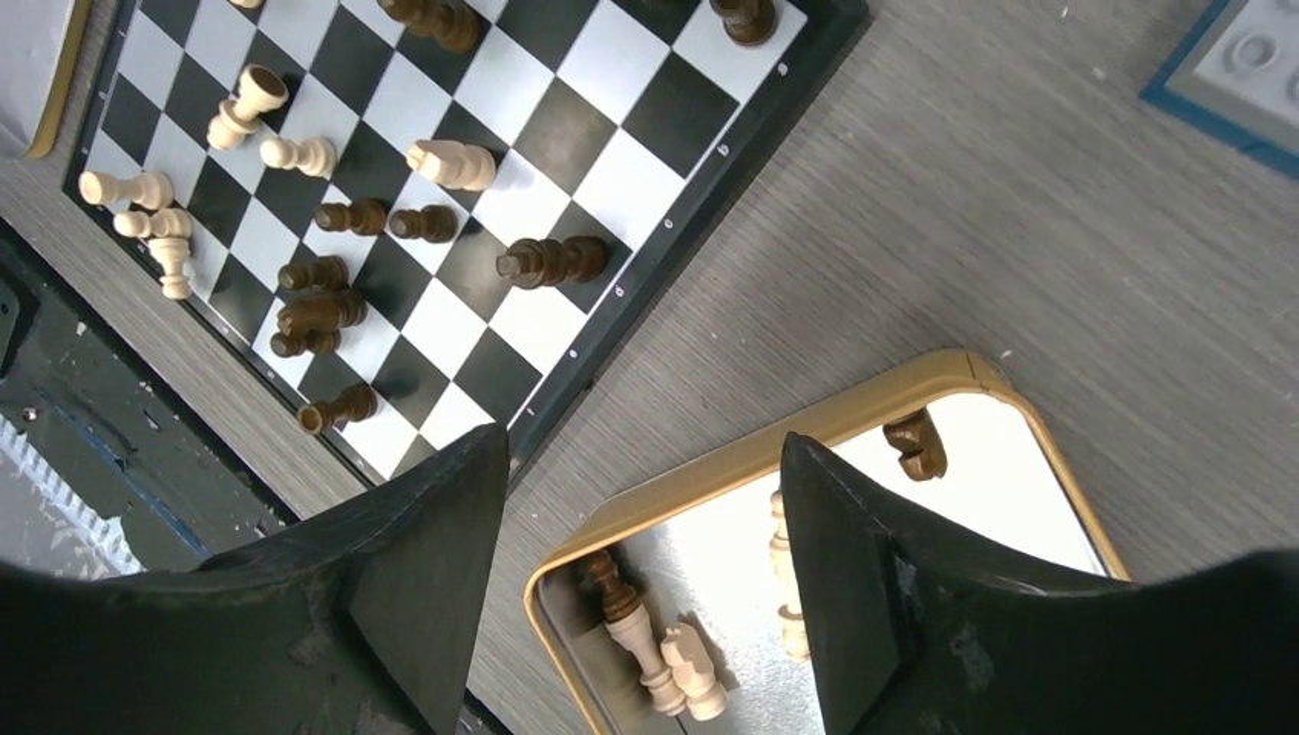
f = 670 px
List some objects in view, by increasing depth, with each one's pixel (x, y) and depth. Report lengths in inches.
- dark brown chess piece: [529, 264], 8.3 in
- dark brown chess piece: [915, 437], 8.8 in
- light wooden chess piece: [449, 164], 9.2 in
- chessboard: [634, 126], 9.3 in
- dark brown chess piece: [437, 224], 10.2 in
- light wooden chess piece: [259, 91], 10.6 in
- dark brown chess piece: [363, 216], 10.6 in
- light wooden chess piece: [693, 671], 10.6 in
- light wooden chess piece: [316, 156], 10.7 in
- light wooden chess piece: [628, 623], 10.8 in
- dark brown chess piece: [281, 345], 10.8 in
- dark brown chess piece: [342, 308], 11.0 in
- dark brown chess piece: [330, 273], 11.1 in
- dark brown chess piece: [356, 401], 11.5 in
- light wooden chess piece: [150, 190], 12.0 in
- light wooden chess piece: [167, 222], 12.0 in
- light wooden chess piece: [170, 253], 12.0 in

